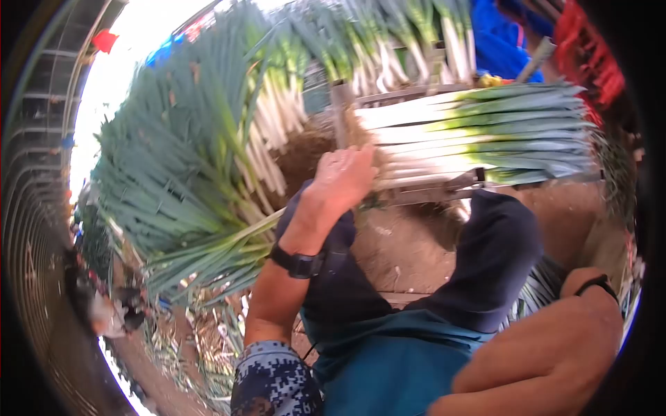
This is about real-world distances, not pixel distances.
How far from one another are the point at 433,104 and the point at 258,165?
0.659 m

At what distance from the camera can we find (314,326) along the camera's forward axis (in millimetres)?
387

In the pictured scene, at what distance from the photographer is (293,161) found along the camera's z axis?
32.34 inches

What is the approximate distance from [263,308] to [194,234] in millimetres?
656

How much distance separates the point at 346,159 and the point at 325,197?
7.3cm

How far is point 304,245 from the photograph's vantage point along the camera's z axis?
274 millimetres

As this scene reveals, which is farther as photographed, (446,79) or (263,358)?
(446,79)

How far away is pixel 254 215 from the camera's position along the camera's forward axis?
2.798 ft

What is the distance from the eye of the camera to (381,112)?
0.550 meters

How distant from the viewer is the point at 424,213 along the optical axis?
687 mm

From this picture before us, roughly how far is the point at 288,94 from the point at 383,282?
86.1cm

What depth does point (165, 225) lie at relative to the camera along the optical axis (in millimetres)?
699

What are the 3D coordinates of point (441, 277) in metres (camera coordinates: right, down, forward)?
(0.433, 0.252, 0.682)

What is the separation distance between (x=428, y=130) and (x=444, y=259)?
462 millimetres

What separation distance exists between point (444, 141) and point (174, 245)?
3.484 ft

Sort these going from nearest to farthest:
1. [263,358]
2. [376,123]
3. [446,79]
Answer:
1. [263,358]
2. [376,123]
3. [446,79]

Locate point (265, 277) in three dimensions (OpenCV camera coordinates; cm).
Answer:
(-8.5, 9.5, 28.2)

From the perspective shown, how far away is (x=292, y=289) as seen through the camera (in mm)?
287

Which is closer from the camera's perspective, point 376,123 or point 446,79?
point 376,123

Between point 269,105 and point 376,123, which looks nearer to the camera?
point 376,123

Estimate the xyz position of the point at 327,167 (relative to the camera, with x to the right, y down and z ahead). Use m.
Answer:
(0.003, -0.061, 0.308)

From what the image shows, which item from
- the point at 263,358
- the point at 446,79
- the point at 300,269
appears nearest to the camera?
the point at 263,358

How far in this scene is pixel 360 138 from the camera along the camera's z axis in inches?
20.68
